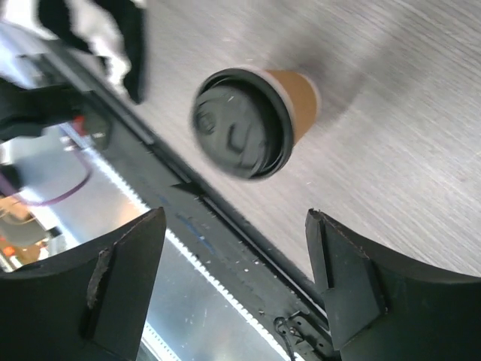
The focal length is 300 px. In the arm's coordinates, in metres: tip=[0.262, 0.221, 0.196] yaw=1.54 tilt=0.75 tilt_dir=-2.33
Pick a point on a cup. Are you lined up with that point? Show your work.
Cup: pixel (252, 113)
Spot straight below the gripper: (343, 140)
Error right in the image: about -0.032 m
Error up in the image: about 0.038 m
Image right, in the arm's axes = (cos(yaw), sin(yaw)) = (cos(1.54), sin(1.54)) = (0.031, 1.000)
Image up, in the arm's axes = (-sin(yaw), cos(yaw)) = (-1.000, 0.031)
Move = error right * image right + error up * image up = -0.032 * (0.031, 1.000) + 0.038 * (-1.000, 0.031) = (-0.039, -0.031) m
Target = tip + move = (0.262, 0.221) + (-0.039, -0.031) = (0.223, 0.190) m
Distance to move = sqrt((-0.039)^2 + (-0.031)^2) = 0.050 m
Lined up (within 0.02 m)? 0.050 >= 0.02, so no
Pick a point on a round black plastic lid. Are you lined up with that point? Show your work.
Round black plastic lid: pixel (229, 127)
Spot straight below the gripper: (343, 140)
Error right in the image: about -0.053 m
Error up in the image: about 0.025 m
Image right, in the arm's axes = (cos(yaw), sin(yaw)) = (cos(1.54), sin(1.54)) = (0.031, 1.000)
Image up, in the arm's axes = (-sin(yaw), cos(yaw)) = (-1.000, 0.031)
Move = error right * image right + error up * image up = -0.053 * (0.031, 1.000) + 0.025 * (-1.000, 0.031) = (-0.027, -0.052) m
Target = tip + move = (0.262, 0.221) + (-0.027, -0.052) = (0.235, 0.169) m
Distance to move = sqrt((-0.027)^2 + (-0.052)^2) = 0.059 m
Lined up (within 0.02 m)? 0.059 >= 0.02, so no
